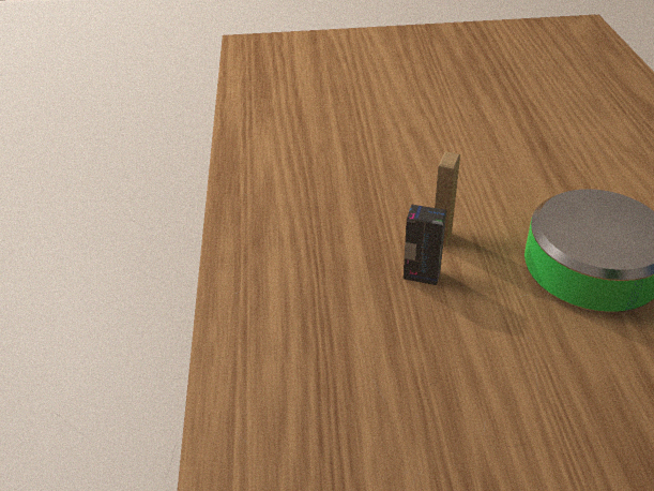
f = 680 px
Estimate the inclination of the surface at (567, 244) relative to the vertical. around 90°
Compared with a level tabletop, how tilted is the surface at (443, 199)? around 90°
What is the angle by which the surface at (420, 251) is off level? around 90°
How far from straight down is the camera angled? around 49°
